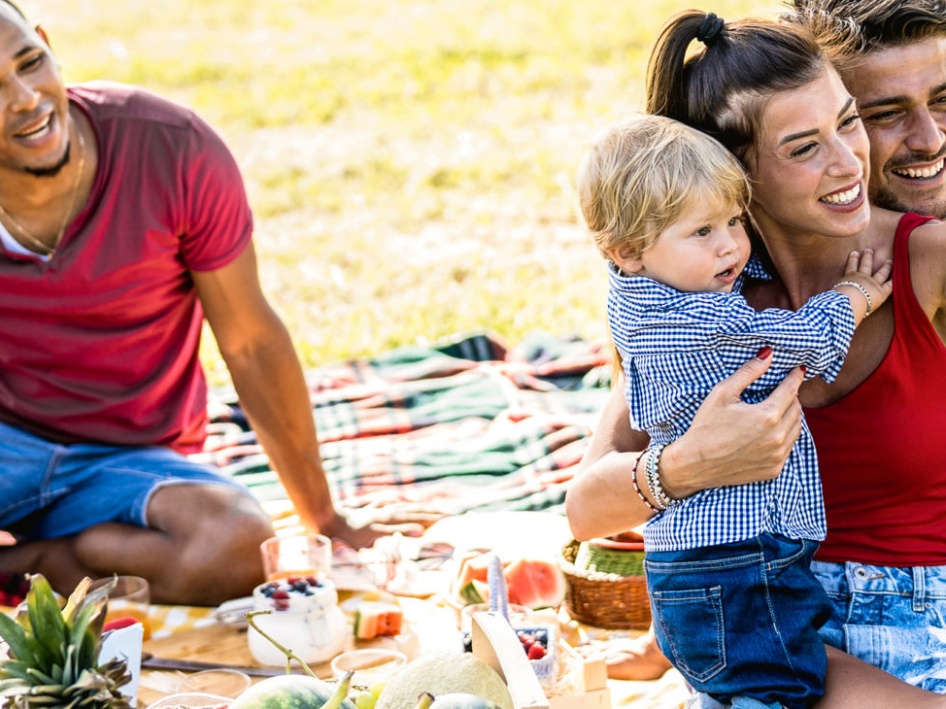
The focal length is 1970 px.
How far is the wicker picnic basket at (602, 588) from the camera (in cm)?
485.5
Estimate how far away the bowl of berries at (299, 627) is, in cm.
477.0
